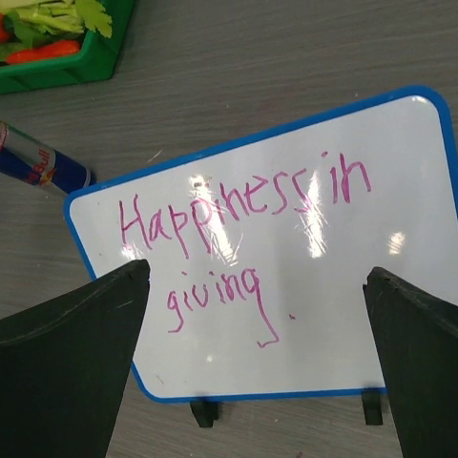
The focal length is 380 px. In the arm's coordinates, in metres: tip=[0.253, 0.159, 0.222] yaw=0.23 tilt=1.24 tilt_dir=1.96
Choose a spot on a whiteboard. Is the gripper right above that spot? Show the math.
Whiteboard: at (261, 231)
Spot straight below the gripper: (336, 312)
Offset right in the picture ≈ -0.041 m
Offset up in the picture ≈ 0.054 m
Picture right, in the arm's axes = (cos(yaw), sin(yaw)) = (cos(0.23), sin(0.23)) = (0.974, 0.228)
Picture up, in the arm's axes = (-sin(yaw), cos(yaw)) = (-0.228, 0.974)
Move = offset right · picture right + offset up · picture up = -0.041 · (0.974, 0.228) + 0.054 · (-0.228, 0.974) = (-0.052, 0.043) m
New position = tip + move = (0.253, 0.159) + (-0.052, 0.043) = (0.201, 0.202) m
Length of the move = √((-0.052)² + 0.043²) = 0.067 m
Lined up (within 0.02 m)? 0.067 ≥ 0.02, so no
